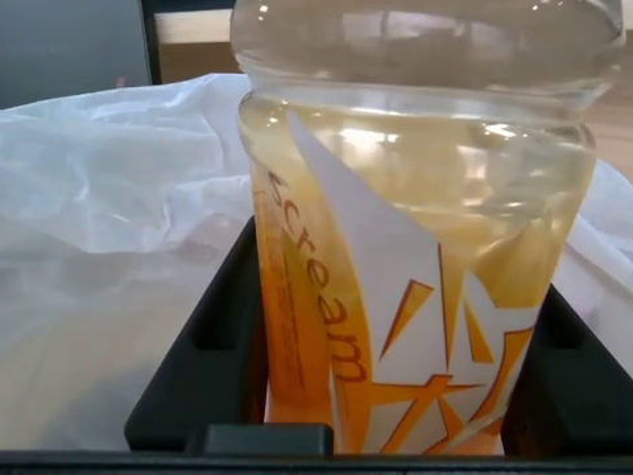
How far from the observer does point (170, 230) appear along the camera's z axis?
131 millimetres

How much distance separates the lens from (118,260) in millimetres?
133

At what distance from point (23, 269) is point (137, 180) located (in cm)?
4.0

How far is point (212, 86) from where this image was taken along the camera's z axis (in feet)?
0.458

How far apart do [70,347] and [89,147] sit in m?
0.079

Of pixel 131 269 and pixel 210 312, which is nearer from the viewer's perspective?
pixel 210 312

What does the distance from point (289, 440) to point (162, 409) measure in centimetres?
2.1

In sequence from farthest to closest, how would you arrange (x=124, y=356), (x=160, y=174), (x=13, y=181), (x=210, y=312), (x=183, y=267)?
(x=124, y=356) > (x=183, y=267) > (x=160, y=174) > (x=13, y=181) > (x=210, y=312)

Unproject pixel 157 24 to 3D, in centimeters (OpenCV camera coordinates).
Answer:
(-10.2, -13.7, 28.5)

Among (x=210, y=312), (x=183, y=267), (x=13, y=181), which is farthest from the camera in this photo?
(x=183, y=267)

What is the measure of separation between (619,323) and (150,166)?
0.567 ft

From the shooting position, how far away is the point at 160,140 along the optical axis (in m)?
0.129

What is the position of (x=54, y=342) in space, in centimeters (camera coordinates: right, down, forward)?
(-8.9, 3.6, 15.3)

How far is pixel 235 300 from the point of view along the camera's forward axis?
9.3cm

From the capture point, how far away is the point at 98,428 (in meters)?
0.171

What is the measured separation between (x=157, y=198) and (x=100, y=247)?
2.0 cm

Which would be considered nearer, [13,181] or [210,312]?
[210,312]

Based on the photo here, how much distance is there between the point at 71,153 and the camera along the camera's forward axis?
0.117m

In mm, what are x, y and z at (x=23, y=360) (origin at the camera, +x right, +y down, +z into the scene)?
(-97, 41, 148)

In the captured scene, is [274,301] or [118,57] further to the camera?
[118,57]

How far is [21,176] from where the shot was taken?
11.0cm

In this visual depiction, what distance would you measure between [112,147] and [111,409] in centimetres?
11.0

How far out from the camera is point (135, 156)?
126 millimetres
